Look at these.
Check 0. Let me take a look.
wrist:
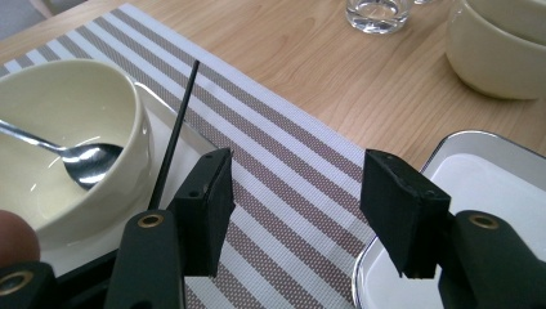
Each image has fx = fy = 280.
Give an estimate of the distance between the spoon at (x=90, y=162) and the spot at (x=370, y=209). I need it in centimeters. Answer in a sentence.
As the crow flies, the spoon at (x=90, y=162) to the spot at (x=370, y=209) is 17.2 cm.
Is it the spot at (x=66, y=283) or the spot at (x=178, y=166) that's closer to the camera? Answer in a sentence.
Between the spot at (x=178, y=166) and the spot at (x=66, y=283), the nearer to the camera turns out to be the spot at (x=66, y=283).
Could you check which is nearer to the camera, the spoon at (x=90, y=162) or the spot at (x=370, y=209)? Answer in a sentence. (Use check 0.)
Comparing the spoon at (x=90, y=162) and the spot at (x=370, y=209), the smaller distance from the camera belongs to the spot at (x=370, y=209).
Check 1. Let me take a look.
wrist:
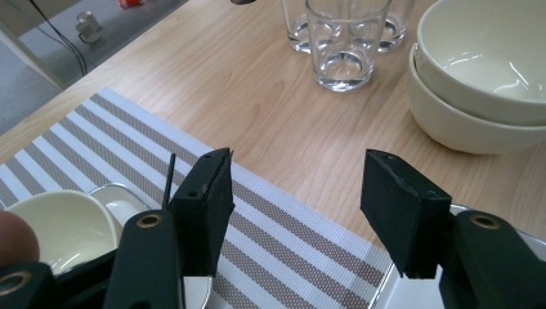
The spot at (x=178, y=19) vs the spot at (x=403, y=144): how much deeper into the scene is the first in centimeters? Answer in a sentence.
Measured from the camera, the spot at (x=178, y=19) sits behind the spot at (x=403, y=144) by 17.4 cm.
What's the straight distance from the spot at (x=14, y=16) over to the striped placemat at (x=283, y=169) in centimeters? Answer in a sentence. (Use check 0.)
The segment joining the spot at (x=14, y=16) and the striped placemat at (x=283, y=169) has a length of 217.2 cm.
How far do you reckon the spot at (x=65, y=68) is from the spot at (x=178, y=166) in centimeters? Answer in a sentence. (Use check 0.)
Measured point to point, the spot at (x=65, y=68) and the spot at (x=178, y=166) are 9.6 cm apart.
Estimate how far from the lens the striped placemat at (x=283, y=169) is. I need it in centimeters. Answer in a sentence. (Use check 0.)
Seen from the camera, the striped placemat at (x=283, y=169) lies at a depth of 20.6 cm.
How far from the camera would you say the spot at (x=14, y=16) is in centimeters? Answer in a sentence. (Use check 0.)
By my estimate, the spot at (x=14, y=16) is 158.6 cm from the camera.
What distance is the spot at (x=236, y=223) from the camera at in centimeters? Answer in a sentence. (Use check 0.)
By my estimate, the spot at (x=236, y=223) is 18.6 cm from the camera.
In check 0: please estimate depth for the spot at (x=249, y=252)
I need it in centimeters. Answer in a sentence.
The depth at the spot at (x=249, y=252) is 17.5 cm.
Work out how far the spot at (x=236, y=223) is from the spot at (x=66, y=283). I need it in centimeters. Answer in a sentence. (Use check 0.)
Between the spot at (x=236, y=223) and the spot at (x=66, y=283), the distance is 12.9 cm.
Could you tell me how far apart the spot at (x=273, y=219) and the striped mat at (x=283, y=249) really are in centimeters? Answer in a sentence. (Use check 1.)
The Euclidean distance from the spot at (x=273, y=219) to the striped mat at (x=283, y=249) measures 2.5 cm.
